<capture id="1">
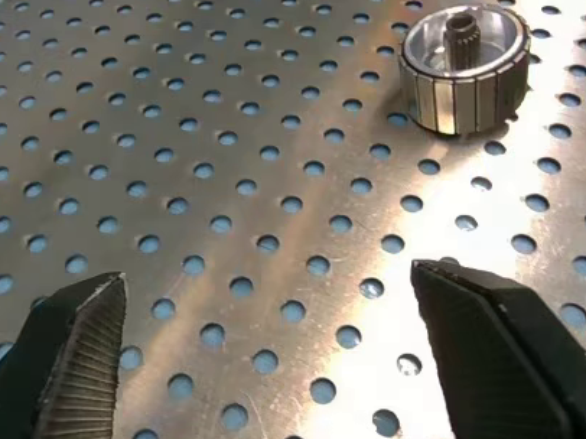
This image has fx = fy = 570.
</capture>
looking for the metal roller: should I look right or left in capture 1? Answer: Right
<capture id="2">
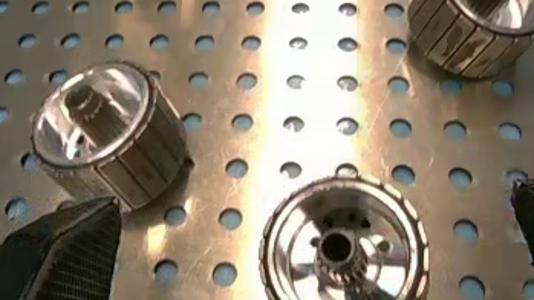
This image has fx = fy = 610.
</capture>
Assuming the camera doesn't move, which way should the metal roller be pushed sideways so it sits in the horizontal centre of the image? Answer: Right
